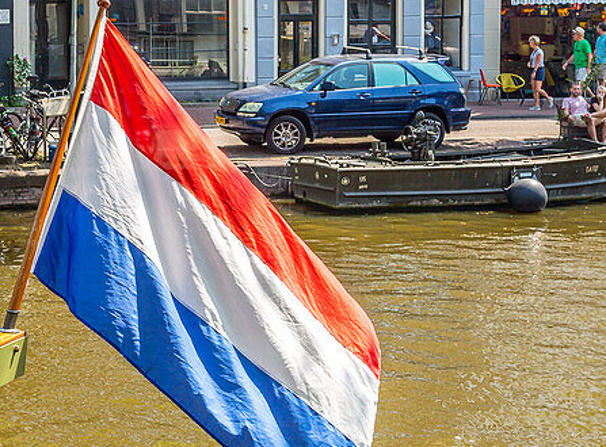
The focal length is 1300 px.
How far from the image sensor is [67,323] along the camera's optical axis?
38.7ft

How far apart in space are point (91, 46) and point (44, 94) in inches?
758

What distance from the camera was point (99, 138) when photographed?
3.76 m

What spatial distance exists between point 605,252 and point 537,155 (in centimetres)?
493

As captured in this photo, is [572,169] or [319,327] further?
[572,169]

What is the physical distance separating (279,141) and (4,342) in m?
17.5

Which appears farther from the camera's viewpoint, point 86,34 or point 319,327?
point 86,34

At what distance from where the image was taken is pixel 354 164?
59.9 feet

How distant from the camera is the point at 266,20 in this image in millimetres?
32276

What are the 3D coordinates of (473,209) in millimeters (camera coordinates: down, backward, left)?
(-210, -18553, -2439)

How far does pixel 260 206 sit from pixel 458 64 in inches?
1196

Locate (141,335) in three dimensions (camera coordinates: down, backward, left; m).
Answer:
(0.31, -3.64, 0.45)

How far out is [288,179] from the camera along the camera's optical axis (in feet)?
62.9

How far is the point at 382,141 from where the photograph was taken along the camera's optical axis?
22.2 m

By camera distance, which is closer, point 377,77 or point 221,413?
point 221,413

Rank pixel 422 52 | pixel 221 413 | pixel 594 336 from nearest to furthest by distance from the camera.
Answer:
pixel 221 413, pixel 594 336, pixel 422 52

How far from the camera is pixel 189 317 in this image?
146 inches

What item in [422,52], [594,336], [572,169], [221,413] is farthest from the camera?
[422,52]

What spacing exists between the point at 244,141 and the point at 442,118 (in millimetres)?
3528

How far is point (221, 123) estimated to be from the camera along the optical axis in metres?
21.9

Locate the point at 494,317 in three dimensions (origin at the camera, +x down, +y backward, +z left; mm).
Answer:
(856, -11979, -1751)

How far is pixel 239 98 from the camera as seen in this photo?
21.7 meters

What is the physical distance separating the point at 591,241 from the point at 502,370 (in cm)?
638
